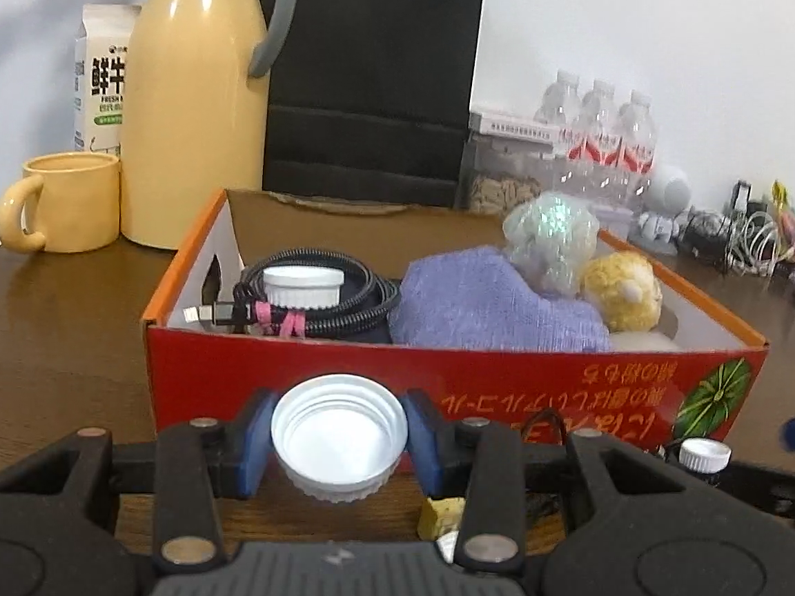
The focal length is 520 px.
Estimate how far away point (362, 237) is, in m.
0.411
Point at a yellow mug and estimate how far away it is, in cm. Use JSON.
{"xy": [66, 193], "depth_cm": 39.9}
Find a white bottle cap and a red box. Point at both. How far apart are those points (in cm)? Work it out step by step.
White bottle cap: at (296, 287), depth: about 26.1 cm
Red box: at (200, 374), depth: about 18.9 cm
Offset in the image plane: about 4.4 cm
Depth offset = 26.1 - 18.9 = 7.2 cm
Distance = sqrt(offset in the image plane^2 + depth offset^2) = sqrt(4.4^2 + 7.2^2) = 8.4 cm
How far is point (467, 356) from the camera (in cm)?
19.4
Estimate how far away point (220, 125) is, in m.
0.424
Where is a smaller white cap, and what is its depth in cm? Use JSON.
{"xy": [702, 455], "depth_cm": 20.4}
